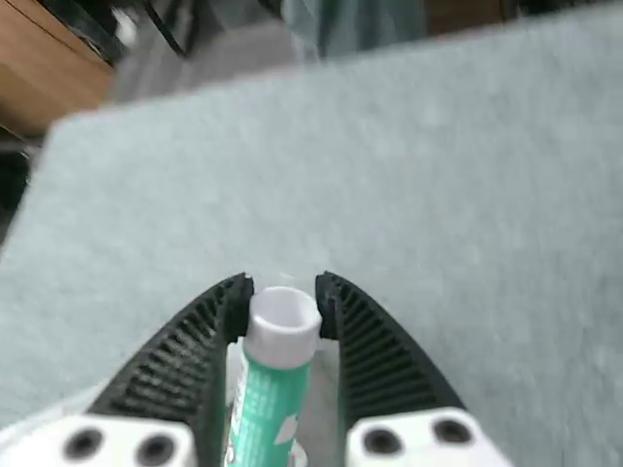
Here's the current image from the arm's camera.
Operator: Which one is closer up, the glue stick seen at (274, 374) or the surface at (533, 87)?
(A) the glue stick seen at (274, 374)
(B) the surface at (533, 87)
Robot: A
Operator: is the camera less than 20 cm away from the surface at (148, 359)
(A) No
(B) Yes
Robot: B
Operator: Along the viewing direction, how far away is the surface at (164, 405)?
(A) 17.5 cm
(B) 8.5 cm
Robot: B
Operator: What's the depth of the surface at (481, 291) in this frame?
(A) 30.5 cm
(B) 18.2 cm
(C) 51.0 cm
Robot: A
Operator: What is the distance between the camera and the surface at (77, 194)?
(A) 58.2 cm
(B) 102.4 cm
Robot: A
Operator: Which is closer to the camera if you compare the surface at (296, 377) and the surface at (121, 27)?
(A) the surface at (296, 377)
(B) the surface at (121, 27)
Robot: A
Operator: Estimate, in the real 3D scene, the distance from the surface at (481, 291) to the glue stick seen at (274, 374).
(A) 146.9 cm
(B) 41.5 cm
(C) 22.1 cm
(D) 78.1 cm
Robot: C
